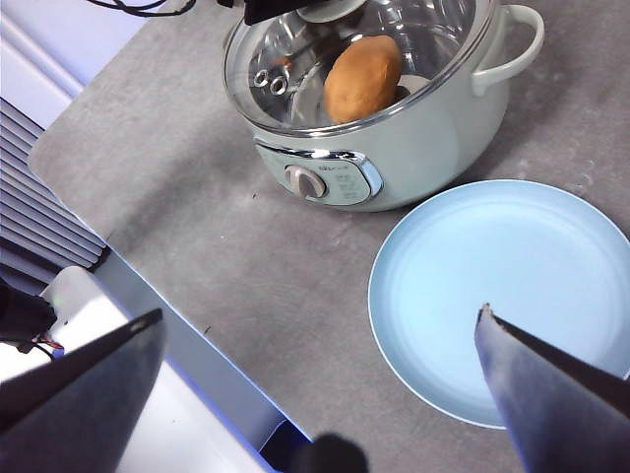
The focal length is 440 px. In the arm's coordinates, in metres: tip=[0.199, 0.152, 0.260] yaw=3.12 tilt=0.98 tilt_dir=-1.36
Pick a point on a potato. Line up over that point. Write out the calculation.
Potato: at (363, 77)
Where the gripper would land: (428, 442)
Offset right in the image ≈ -0.009 m
Offset up in the image ≈ 0.283 m
Image right, in the arm's axes = (cos(yaw), sin(yaw)) = (cos(3.12), sin(3.12)) = (-1.000, 0.022)
Image up, in the arm's axes = (-sin(yaw), cos(yaw)) = (-0.022, -1.000)
Move = offset right × image right + offset up × image up = -0.009 × (-1.000, 0.022) + 0.283 × (-0.022, -1.000) = (0.003, -0.283) m
Goal = tip + move = (0.199, 0.152) + (0.003, -0.283) = (0.202, -0.131) m
Distance to move = √(0.003² + (-0.283)²) = 0.283 m
Lined up to begin with (within 0.02 m)? 0.283 ≥ 0.02, so no
